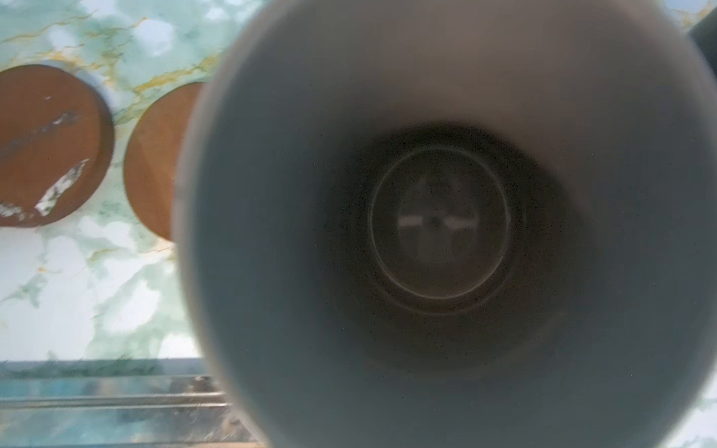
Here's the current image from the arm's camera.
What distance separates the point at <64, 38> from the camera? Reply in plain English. The distance from the camera to the point at <64, 38> is 0.301 m.
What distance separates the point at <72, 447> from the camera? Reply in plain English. The distance from the camera to the point at <72, 447> is 0.263 m.
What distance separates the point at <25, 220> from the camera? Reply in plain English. The distance from the camera to the point at <25, 220> is 0.275 m.
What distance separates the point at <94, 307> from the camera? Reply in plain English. The distance from the camera to the point at <94, 307> is 0.272 m.
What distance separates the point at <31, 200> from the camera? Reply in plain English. The distance from the camera to the point at <31, 200> is 0.275 m.
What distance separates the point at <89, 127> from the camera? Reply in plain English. The distance from the camera to the point at <89, 127> is 0.275 m.
